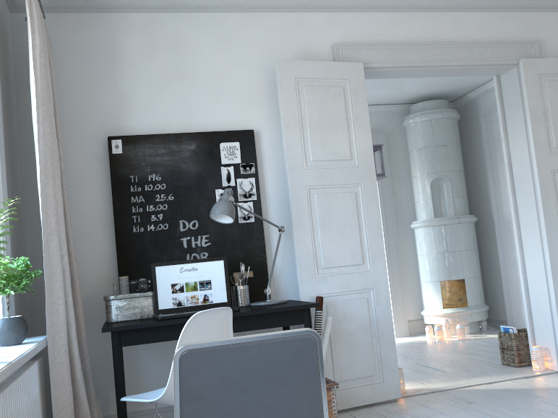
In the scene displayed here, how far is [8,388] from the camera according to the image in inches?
90.5

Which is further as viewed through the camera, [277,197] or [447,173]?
[447,173]

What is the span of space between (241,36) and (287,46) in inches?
12.8

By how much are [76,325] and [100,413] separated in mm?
541

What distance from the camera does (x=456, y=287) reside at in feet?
23.7

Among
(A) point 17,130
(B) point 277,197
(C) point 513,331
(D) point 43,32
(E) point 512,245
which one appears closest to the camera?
(D) point 43,32

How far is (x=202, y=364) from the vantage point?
176cm

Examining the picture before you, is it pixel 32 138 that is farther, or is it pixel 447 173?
pixel 447 173

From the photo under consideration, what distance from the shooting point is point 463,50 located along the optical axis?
15.6ft

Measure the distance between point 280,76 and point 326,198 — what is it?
868 mm

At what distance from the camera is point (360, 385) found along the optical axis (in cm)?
421

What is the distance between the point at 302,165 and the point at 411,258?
394 centimetres

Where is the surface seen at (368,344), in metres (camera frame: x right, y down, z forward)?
(0.59, 0.90, 4.26)

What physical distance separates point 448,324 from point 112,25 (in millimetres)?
4832

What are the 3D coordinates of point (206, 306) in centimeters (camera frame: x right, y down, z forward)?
(-43, 57, 377)

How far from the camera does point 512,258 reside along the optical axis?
281 inches

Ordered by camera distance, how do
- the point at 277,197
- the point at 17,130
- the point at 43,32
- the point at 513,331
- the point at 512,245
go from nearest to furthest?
the point at 43,32 < the point at 17,130 < the point at 277,197 < the point at 513,331 < the point at 512,245

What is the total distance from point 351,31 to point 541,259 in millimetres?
2203

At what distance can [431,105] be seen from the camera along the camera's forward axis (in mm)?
7529

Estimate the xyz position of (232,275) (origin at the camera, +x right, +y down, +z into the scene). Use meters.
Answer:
(-0.30, 0.43, 4.15)

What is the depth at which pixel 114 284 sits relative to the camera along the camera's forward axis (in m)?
3.79

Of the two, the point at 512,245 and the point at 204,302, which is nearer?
the point at 204,302

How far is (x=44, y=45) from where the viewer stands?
3456mm
